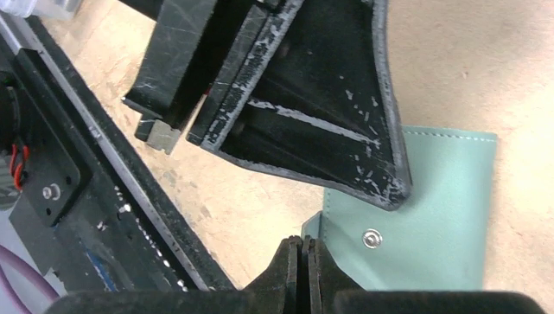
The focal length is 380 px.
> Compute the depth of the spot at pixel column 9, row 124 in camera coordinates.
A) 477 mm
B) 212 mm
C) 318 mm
C
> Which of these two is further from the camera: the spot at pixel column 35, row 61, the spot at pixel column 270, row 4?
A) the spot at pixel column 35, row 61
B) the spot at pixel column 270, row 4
A
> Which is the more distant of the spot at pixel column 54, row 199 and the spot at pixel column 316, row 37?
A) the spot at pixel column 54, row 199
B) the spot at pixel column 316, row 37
A
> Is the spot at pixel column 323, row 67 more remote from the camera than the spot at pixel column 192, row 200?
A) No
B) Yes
A
